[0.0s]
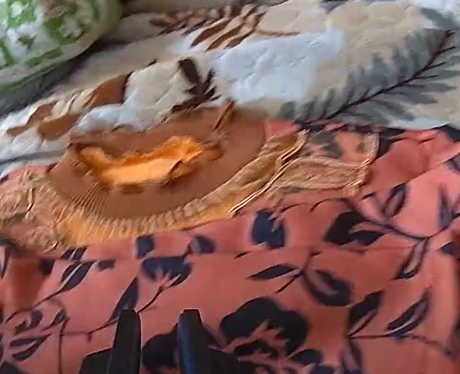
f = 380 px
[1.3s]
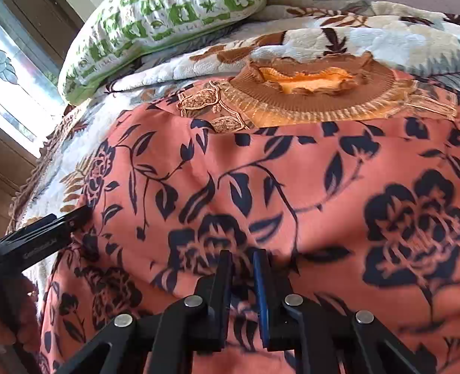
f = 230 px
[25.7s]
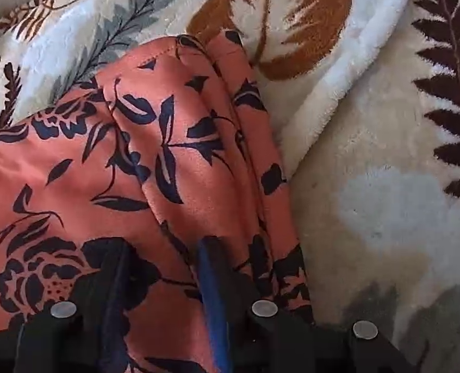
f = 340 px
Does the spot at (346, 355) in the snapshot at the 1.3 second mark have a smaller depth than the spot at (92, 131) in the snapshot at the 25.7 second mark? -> yes
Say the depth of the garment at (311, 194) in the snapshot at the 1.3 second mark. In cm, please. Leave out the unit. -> 12.8
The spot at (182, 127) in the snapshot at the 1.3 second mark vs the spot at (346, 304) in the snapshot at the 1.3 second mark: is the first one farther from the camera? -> yes
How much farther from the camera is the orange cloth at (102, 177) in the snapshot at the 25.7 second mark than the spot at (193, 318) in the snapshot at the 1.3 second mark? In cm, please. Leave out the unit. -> 7.0
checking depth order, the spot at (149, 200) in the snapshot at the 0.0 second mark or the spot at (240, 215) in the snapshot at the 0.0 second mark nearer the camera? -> spot at (240, 215) in the snapshot at the 0.0 second mark
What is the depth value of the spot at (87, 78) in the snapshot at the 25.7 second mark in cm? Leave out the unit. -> 24.1
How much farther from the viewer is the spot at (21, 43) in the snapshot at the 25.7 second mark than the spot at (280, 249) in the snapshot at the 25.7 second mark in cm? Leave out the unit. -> 18.8
